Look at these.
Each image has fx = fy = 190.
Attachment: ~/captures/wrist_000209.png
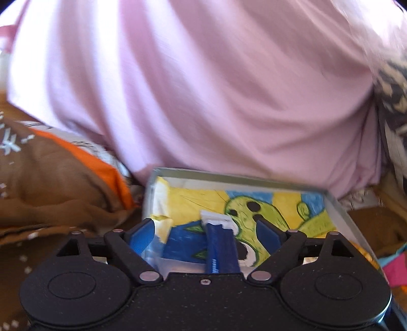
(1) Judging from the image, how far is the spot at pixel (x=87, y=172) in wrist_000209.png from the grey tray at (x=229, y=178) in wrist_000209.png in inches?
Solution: 8.0 inches
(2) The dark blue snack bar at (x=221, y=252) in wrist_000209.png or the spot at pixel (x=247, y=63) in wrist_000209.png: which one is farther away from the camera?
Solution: The spot at pixel (x=247, y=63) in wrist_000209.png
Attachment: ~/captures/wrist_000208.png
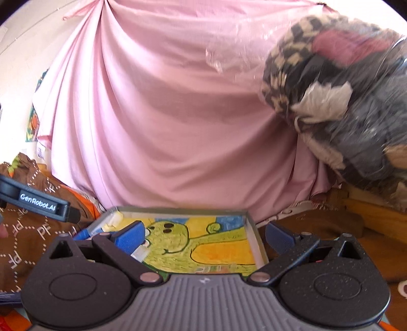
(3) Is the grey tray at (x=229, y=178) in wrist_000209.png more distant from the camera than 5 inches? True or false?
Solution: True
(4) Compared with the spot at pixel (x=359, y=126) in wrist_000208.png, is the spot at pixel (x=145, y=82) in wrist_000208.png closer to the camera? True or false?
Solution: False
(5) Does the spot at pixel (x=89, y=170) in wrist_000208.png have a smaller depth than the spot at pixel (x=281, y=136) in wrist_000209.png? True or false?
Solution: False
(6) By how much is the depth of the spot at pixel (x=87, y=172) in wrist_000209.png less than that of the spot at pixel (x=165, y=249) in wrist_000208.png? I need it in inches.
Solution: 7.5 inches
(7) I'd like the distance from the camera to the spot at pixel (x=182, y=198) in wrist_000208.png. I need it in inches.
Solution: 18.1 inches
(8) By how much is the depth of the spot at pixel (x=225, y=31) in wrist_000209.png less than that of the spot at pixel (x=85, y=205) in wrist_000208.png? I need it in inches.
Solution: 7.1 inches
